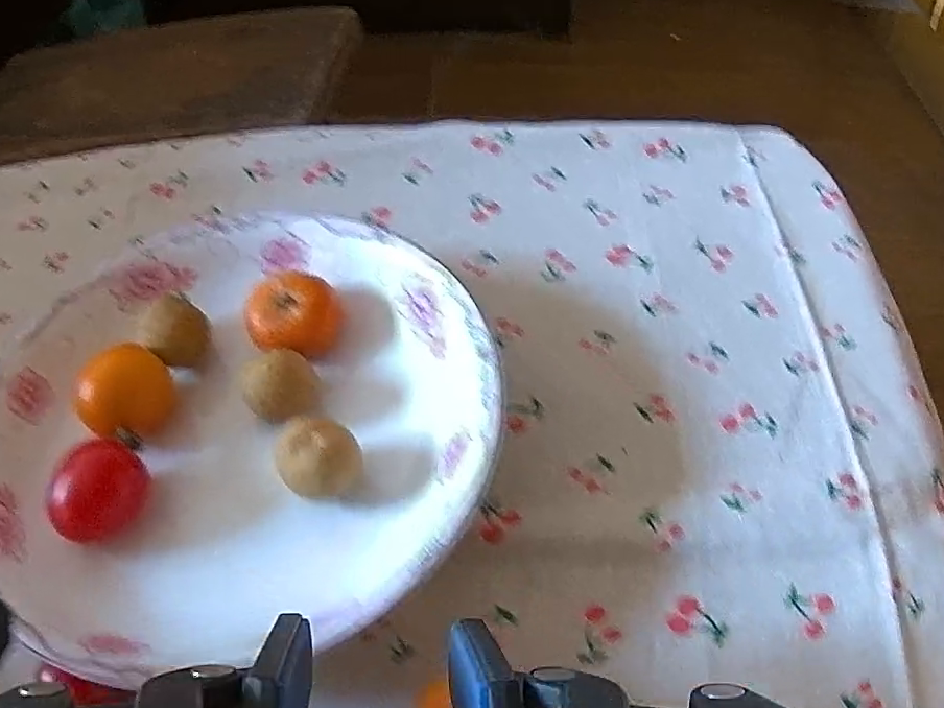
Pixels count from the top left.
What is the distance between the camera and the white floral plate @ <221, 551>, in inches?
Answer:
9.6 inches
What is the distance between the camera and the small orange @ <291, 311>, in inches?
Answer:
10.5 inches
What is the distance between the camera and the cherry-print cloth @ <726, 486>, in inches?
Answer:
9.2 inches
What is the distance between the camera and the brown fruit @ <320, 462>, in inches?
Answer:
9.2 inches
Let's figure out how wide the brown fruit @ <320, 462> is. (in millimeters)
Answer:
27 millimeters
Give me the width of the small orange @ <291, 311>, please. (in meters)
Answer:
0.035 meters
